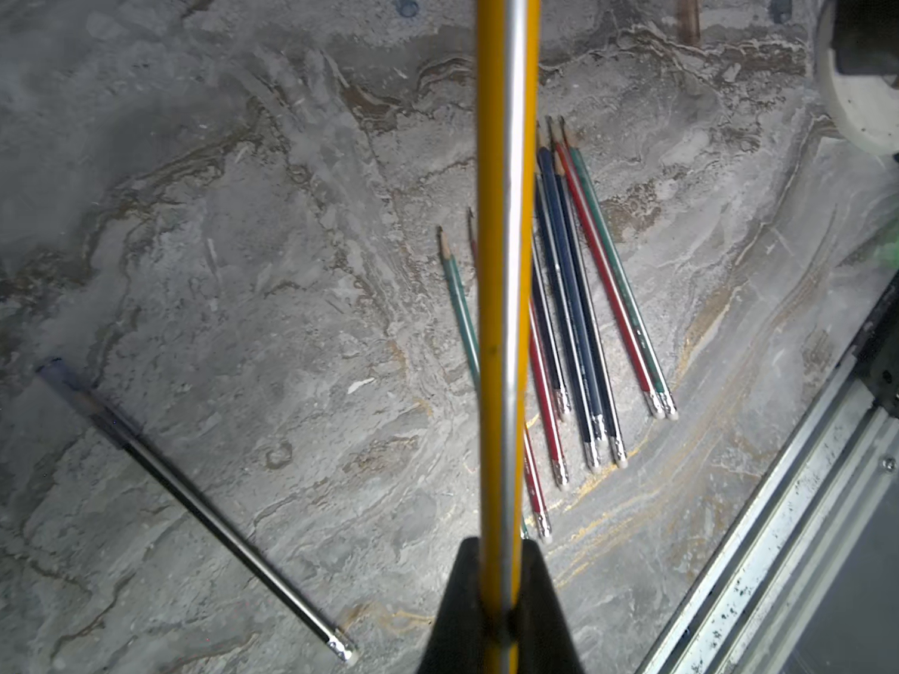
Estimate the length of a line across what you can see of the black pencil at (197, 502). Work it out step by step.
Real span ≈ 20.0 cm
Edge pixels: (47, 361), (357, 653)
Span in pixels = √((357 − 47)² + (653 − 361)²) = 426 px
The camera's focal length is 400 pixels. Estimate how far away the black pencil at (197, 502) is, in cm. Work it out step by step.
Distance from the camera = focal length × real span / span in pixels = 400 × 20.0 / 426 = 18.8 cm
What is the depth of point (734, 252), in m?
0.269
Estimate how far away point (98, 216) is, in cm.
18.9
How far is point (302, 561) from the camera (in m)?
0.209
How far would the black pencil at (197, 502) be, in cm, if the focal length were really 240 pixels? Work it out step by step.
Distance from the camera = focal length × real span / span in pixels = 240 × 20.0 / 426 = 11.3 cm
